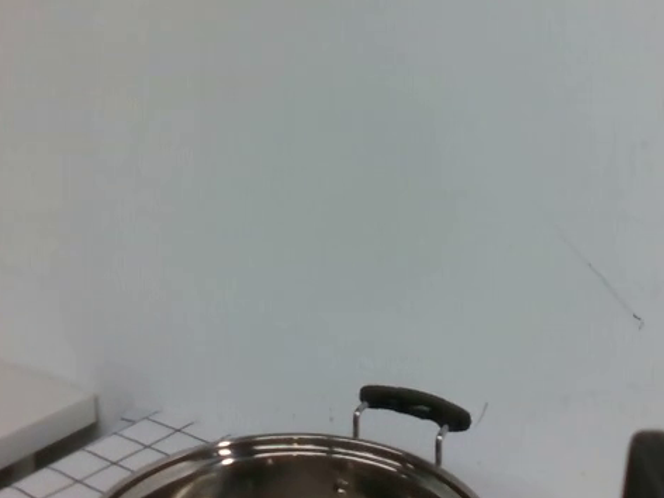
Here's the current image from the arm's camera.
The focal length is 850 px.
Query: What distance separates the spot at pixel [616, 68] from the camera? (Unit: mm)
Result: 565
Query: Tell me how far into the scene the spot at pixel [449, 120] sits, measured from the camera. (Unit: mm)
Result: 633
Query: What's the depth to the spot at pixel [100, 62]? (Unit: mm)
Result: 797
Query: Could you estimate how far the spot at pixel [448, 412] is from the camera? (Unit: mm)
Result: 545
Query: dist the spot at pixel [448, 412] to the spot at pixel [100, 62]? (Unit: mm)
Result: 471
Query: Roughly how far is the spot at pixel [616, 68] from the spot at pixel [280, 258] in the actual scene? (Unit: mm)
Result: 321
Query: Camera distance of the spot at pixel [480, 280]? (Unit: mm)
Result: 653
